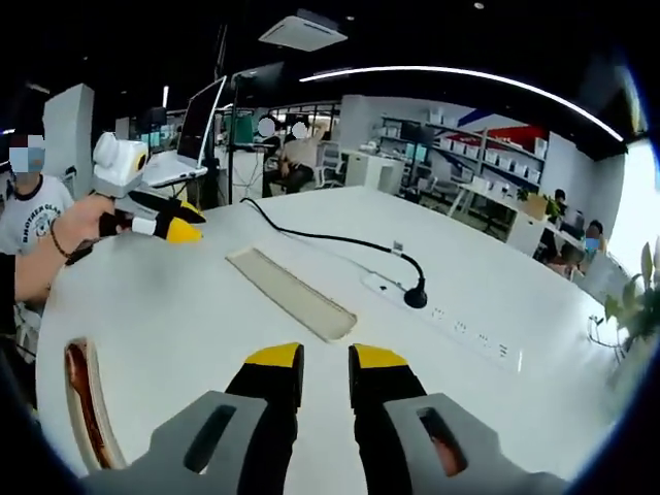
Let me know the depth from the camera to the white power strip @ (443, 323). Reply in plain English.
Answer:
The estimated depth of the white power strip @ (443, 323) from the camera is 0.263 metres.
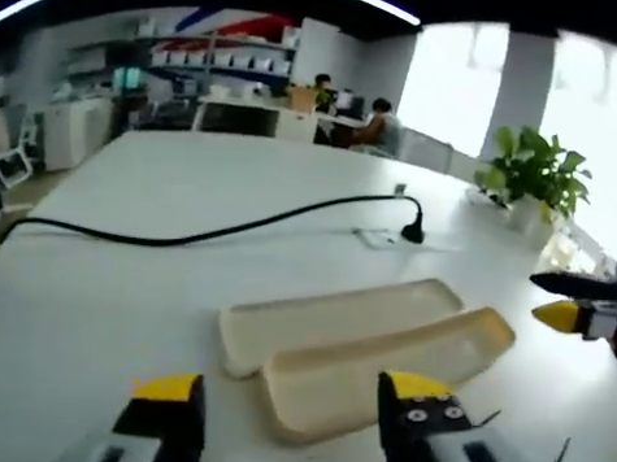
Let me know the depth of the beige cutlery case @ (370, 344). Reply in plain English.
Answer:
The estimated depth of the beige cutlery case @ (370, 344) from the camera is 0.175 metres.
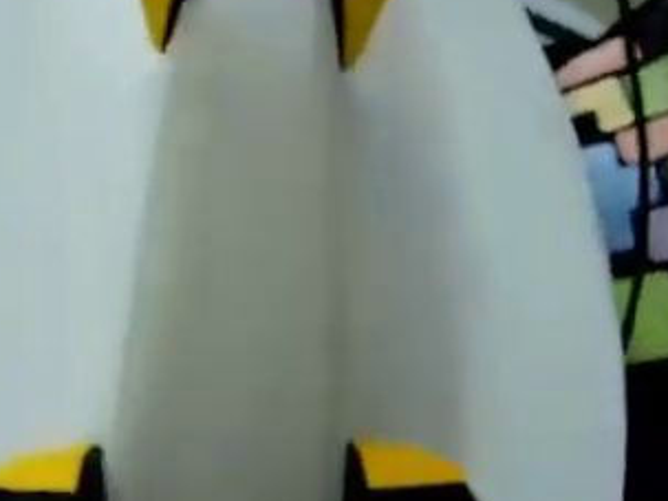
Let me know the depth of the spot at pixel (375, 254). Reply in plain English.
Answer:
The estimated depth of the spot at pixel (375, 254) from the camera is 0.148 metres.
